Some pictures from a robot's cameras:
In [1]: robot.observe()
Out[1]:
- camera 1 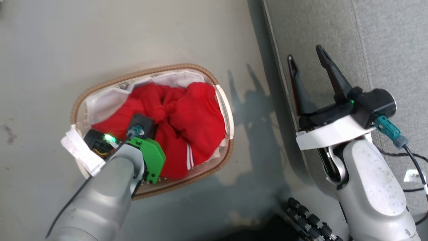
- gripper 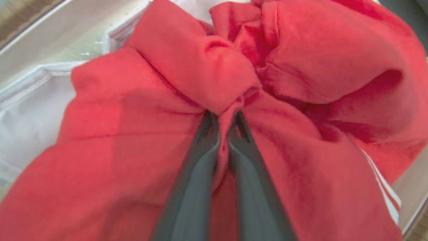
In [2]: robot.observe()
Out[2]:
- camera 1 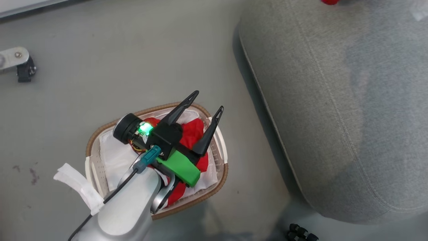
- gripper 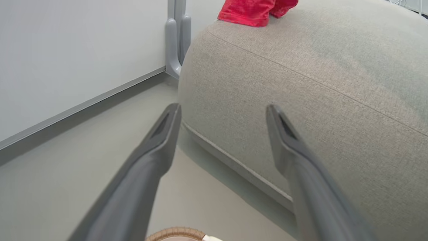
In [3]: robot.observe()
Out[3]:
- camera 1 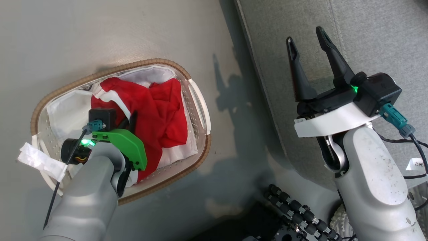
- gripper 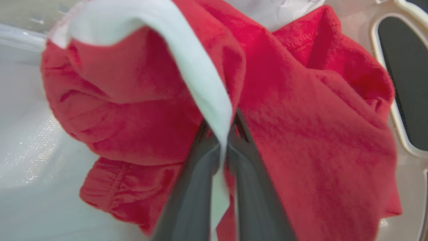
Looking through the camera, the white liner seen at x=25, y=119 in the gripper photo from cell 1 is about 12.2 cm away.
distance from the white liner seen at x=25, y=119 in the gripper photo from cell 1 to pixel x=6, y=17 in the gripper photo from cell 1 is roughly 6.0 cm
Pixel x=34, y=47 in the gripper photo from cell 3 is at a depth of 9.3 cm.
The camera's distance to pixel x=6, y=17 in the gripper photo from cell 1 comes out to 8.8 cm.
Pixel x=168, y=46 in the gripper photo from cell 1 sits 10.0 cm from the camera.
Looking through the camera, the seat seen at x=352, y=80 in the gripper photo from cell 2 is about 29.1 cm away.
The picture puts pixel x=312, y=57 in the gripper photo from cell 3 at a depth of 13.4 cm.
